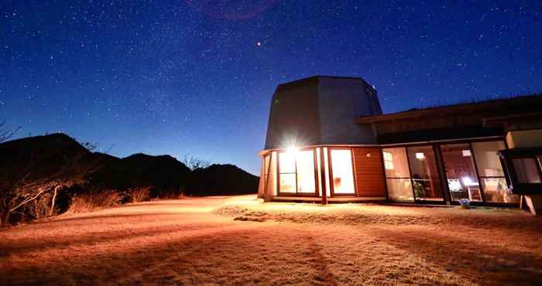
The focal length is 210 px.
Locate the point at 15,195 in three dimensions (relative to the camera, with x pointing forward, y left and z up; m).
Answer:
(6.48, 7.96, -1.66)

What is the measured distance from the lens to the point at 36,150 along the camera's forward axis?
653 cm

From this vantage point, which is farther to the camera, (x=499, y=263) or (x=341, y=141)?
(x=341, y=141)

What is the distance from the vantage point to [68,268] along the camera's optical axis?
288 centimetres

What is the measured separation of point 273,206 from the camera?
8391mm

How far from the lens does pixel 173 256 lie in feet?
11.0

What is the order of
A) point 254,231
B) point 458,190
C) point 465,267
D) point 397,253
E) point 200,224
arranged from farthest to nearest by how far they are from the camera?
point 458,190 > point 200,224 > point 254,231 > point 397,253 > point 465,267

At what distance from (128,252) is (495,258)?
576cm

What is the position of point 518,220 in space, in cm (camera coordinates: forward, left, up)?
(515, -614, -193)

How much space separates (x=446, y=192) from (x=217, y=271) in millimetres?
9258

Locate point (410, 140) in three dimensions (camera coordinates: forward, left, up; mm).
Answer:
(9047, -6087, 118)

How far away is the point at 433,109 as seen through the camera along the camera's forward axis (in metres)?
8.61

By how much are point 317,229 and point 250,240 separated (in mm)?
1874

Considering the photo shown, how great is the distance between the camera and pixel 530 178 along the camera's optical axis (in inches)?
252

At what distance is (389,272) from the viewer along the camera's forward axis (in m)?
2.71

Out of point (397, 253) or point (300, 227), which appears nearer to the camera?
point (397, 253)

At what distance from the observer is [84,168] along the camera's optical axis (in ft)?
26.5

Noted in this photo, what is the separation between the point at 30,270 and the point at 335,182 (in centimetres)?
989

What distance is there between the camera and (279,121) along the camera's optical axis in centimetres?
1138

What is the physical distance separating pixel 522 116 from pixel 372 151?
15.2 feet

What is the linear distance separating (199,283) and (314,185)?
806cm

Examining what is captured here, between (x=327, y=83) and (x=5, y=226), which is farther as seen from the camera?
(x=327, y=83)

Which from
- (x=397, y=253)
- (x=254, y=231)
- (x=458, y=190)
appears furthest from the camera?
(x=458, y=190)
